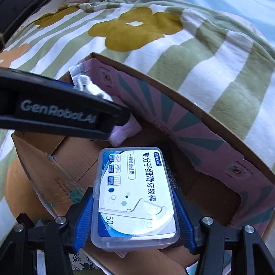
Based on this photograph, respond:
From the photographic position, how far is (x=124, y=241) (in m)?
0.078

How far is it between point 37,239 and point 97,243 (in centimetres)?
4.0

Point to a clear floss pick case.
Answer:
[135, 196]

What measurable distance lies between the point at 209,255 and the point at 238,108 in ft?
0.740

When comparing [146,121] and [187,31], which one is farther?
[187,31]

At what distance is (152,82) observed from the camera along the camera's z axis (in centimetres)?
16.1

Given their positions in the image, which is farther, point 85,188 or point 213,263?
point 85,188

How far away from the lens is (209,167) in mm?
179

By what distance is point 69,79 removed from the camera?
7.66 inches

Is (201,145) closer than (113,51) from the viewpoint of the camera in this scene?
Yes

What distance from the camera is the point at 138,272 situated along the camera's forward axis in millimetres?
100

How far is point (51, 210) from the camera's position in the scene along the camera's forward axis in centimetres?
11.6

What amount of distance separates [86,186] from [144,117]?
0.139 meters

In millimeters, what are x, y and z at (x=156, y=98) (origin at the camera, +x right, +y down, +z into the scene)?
(23, -46, 175)

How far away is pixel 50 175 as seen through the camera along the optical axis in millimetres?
164

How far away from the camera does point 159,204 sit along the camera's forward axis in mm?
96

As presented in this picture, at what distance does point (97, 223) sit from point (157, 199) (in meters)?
0.044

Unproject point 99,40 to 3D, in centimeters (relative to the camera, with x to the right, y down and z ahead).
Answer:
(-9.3, -25.0, 32.3)
